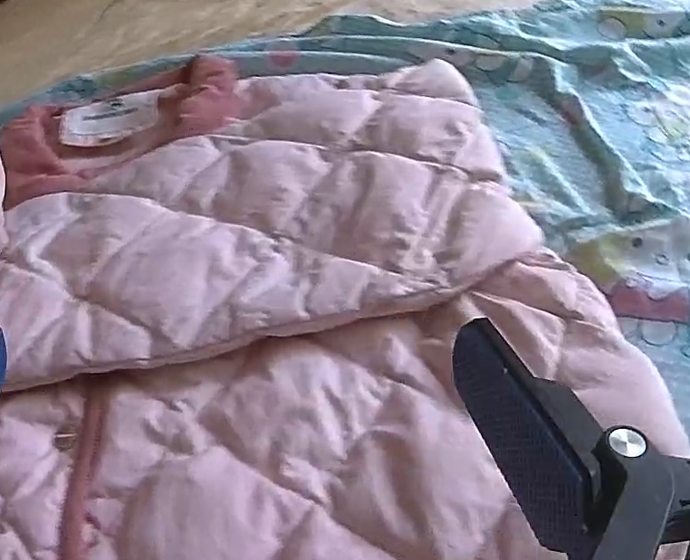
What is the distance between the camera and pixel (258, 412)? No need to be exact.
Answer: 25 cm
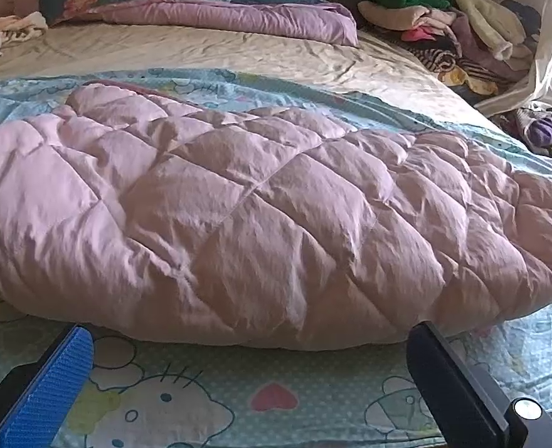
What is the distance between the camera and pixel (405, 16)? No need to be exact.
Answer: 162 cm
